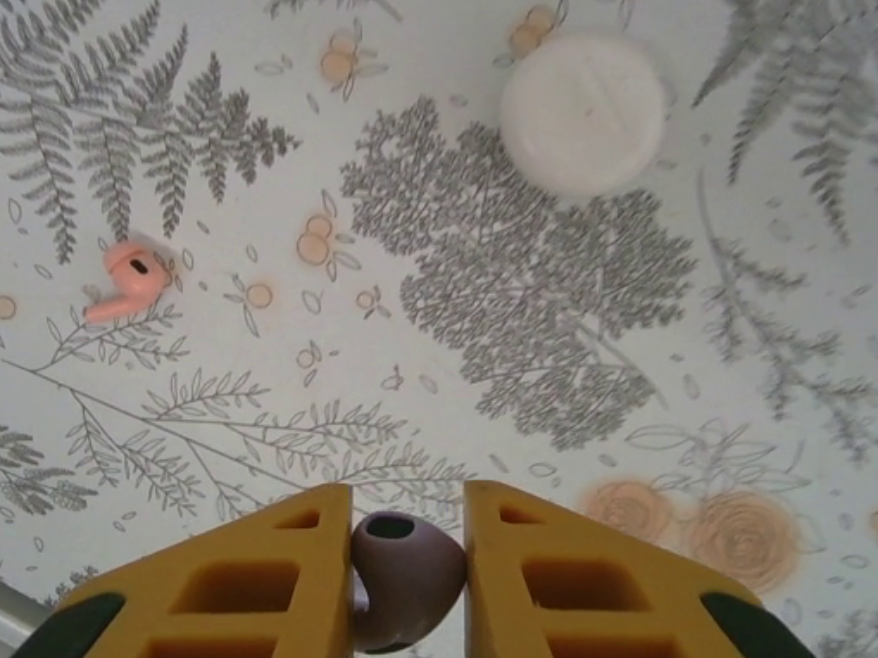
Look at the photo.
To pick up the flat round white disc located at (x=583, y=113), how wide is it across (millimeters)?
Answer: 49 millimeters wide.
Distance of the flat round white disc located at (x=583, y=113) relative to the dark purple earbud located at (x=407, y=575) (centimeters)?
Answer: It comes to 15.4 centimeters.
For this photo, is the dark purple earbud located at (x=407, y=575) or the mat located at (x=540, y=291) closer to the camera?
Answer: The dark purple earbud, I think.
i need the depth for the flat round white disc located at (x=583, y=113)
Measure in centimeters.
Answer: Looks like 20.1 centimeters.
